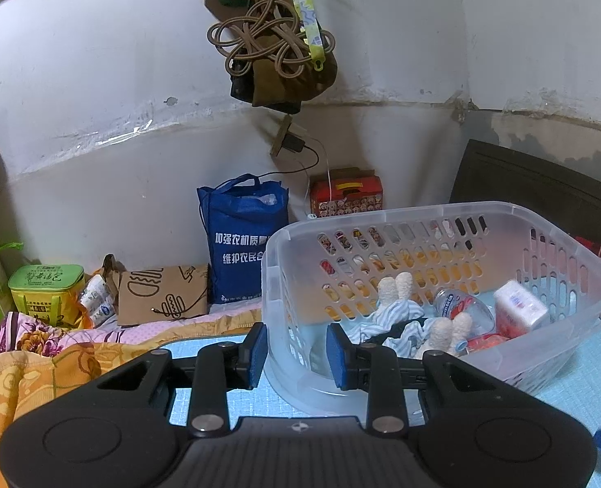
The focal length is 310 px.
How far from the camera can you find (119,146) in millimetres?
770

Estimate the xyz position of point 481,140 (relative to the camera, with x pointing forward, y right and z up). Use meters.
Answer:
(1.118, 0.796, 0.471)

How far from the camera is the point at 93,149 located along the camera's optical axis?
739 millimetres

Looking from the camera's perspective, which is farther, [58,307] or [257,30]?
[58,307]

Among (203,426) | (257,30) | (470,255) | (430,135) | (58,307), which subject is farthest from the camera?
(430,135)

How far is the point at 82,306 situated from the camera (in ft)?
2.518

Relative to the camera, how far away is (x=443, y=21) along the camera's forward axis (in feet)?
3.053

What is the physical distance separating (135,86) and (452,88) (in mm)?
1204

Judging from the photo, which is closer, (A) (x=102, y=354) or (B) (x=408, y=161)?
(A) (x=102, y=354)

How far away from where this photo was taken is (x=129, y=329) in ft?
2.425

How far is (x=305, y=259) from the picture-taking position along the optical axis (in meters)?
0.282

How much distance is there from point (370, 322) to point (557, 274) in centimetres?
20.3

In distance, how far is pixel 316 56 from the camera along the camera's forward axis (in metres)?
0.612

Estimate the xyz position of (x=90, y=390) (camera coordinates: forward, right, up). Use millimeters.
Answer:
(62, -58, -39)

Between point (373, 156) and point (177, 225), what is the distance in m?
0.736

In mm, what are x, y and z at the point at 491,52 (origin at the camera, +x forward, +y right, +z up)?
(906, 802, 826)

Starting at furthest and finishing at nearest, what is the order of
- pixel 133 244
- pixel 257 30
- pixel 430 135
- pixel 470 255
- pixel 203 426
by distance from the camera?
pixel 430 135 > pixel 133 244 > pixel 257 30 > pixel 470 255 > pixel 203 426

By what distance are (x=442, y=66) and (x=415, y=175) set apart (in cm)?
50.8

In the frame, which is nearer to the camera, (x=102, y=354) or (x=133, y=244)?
(x=102, y=354)

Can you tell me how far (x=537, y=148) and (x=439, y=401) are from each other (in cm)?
124.1

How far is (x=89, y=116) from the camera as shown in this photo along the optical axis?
70.0 centimetres

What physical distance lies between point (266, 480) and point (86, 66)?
3.432 ft

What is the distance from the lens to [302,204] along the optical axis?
3.489ft
